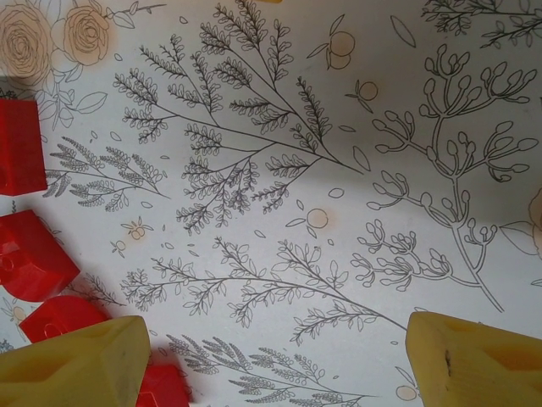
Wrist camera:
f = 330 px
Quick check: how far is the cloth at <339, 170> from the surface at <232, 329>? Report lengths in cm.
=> 9.7 centimetres
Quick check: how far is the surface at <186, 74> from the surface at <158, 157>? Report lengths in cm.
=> 4.1 centimetres
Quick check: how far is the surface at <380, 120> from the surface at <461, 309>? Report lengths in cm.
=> 8.3 centimetres
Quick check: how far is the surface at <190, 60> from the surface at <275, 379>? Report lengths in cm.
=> 15.9 centimetres
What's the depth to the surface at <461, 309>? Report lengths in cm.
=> 13.4 centimetres
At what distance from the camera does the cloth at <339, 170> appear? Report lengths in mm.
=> 136 millimetres
